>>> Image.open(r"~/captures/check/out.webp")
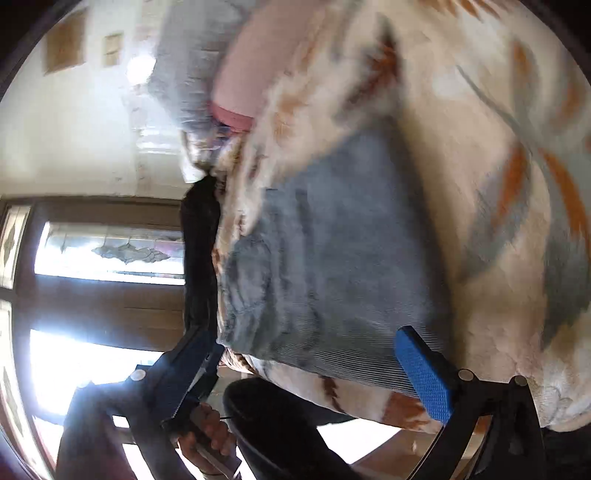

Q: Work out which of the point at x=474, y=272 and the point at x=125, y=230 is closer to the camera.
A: The point at x=474, y=272, it seems.
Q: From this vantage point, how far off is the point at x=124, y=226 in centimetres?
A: About 116.8 centimeters from the camera.
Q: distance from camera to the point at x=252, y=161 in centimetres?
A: I'd say 50.4 centimeters.
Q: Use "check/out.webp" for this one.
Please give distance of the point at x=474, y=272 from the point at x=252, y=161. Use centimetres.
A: Around 51.8 centimeters, point to point.
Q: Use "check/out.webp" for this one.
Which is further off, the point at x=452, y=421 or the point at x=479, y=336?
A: The point at x=479, y=336 is more distant.
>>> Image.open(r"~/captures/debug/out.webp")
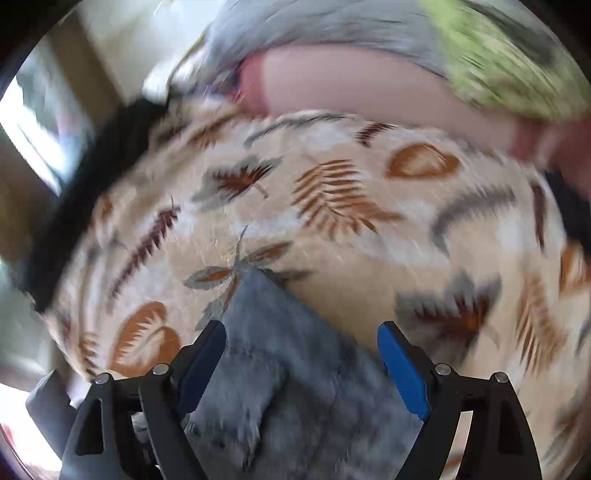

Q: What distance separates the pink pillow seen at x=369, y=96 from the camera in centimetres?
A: The camera is 39.4 centimeters from the pink pillow seen at x=369, y=96.
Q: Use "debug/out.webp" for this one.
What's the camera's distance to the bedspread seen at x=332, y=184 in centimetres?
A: Approximately 32.6 centimeters.
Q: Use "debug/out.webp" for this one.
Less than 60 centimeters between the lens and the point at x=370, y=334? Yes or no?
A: Yes.
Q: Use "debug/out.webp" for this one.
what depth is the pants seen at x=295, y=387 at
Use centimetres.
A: 18.5 centimeters from the camera.
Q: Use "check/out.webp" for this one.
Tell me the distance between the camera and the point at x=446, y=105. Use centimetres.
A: Depth: 9.7 centimeters.
